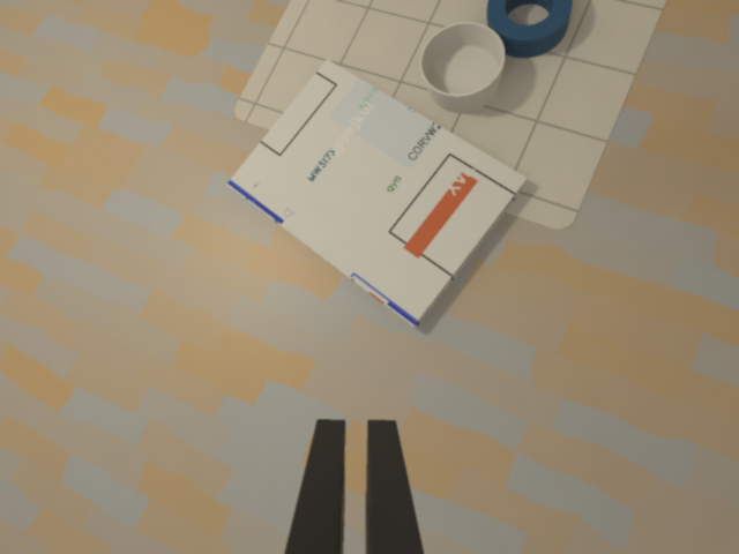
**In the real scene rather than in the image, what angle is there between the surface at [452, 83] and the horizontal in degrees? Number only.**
0

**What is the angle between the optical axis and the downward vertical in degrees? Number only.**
19

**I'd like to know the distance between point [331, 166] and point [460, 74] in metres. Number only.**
0.111

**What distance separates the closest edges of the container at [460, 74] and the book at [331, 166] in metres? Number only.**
0.015

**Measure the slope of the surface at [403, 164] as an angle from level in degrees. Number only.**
0

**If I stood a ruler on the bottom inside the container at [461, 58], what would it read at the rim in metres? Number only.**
0.020

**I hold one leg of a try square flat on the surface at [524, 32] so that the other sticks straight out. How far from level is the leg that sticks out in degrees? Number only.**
90

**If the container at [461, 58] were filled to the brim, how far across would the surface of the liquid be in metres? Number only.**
0.053

